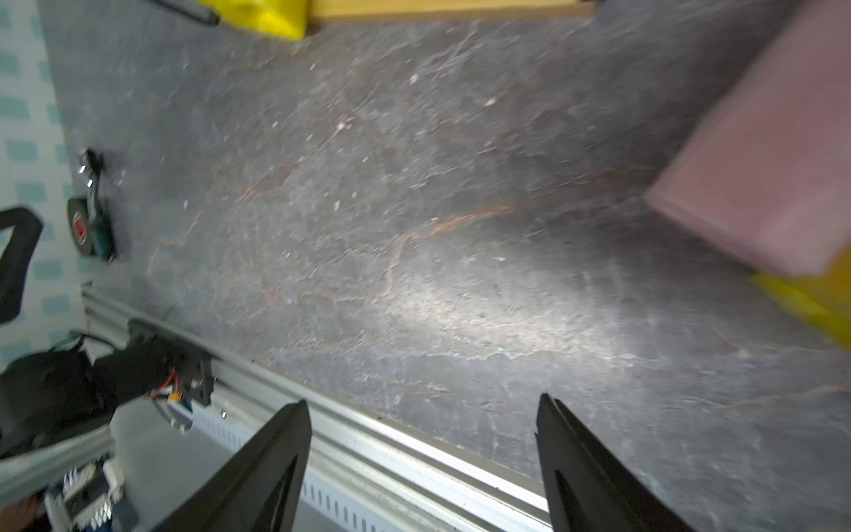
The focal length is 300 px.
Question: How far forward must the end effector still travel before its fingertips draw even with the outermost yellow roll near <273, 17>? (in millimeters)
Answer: 190 millimeters

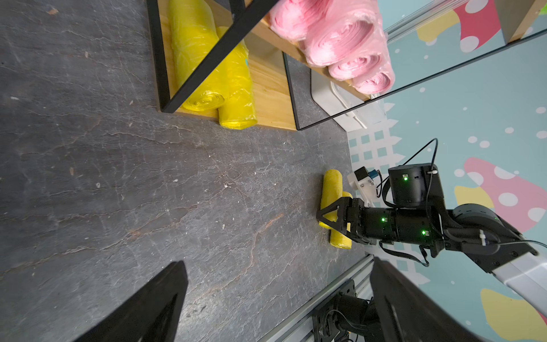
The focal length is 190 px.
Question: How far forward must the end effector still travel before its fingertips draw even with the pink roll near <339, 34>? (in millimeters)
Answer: 133 millimeters

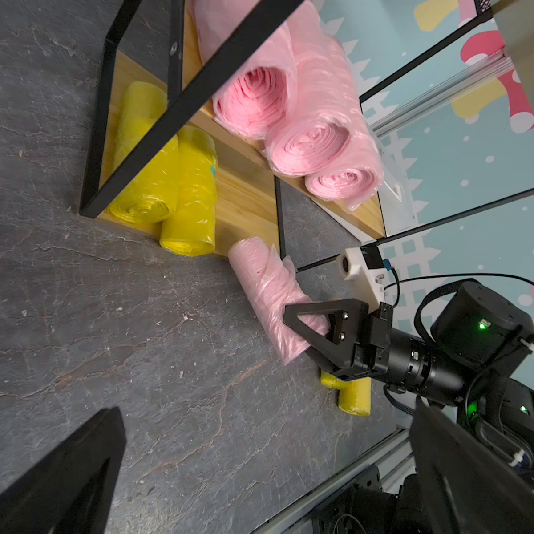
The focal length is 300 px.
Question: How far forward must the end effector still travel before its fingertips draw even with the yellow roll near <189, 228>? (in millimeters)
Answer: 218 millimeters

